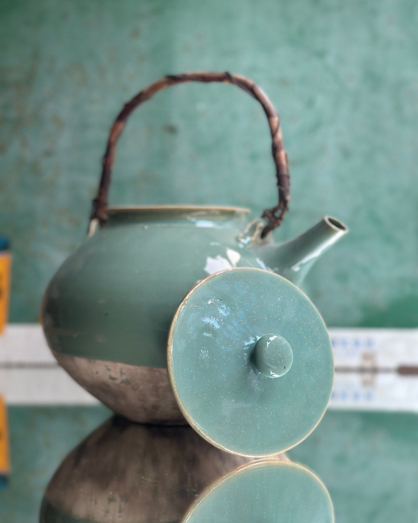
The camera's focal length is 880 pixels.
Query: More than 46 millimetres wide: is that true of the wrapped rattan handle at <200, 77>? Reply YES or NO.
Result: YES
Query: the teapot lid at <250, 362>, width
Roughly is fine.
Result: Somewhere near 10 centimetres.
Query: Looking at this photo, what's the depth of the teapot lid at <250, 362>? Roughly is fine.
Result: 45 centimetres or so.
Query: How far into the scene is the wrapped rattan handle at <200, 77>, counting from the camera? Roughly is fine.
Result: Looks like 54 centimetres.
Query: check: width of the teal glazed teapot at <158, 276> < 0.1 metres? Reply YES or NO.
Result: NO
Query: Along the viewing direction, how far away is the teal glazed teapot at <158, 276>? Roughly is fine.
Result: Roughly 49 centimetres.
